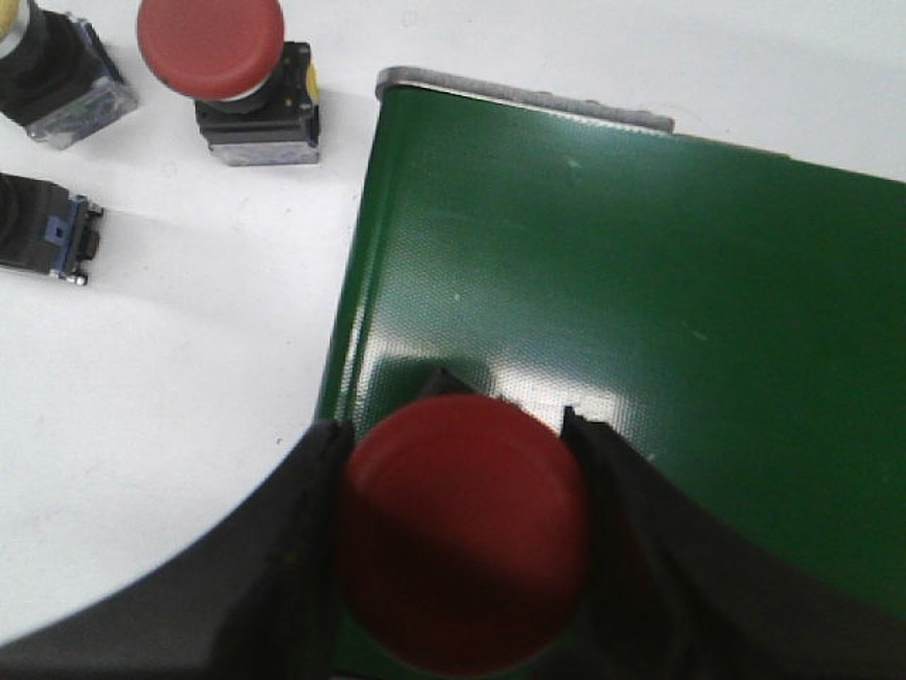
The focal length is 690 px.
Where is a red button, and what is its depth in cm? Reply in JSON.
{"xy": [213, 50], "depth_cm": 18.2}
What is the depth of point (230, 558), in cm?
7.6
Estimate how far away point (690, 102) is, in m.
0.26
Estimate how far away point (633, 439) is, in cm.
18.1
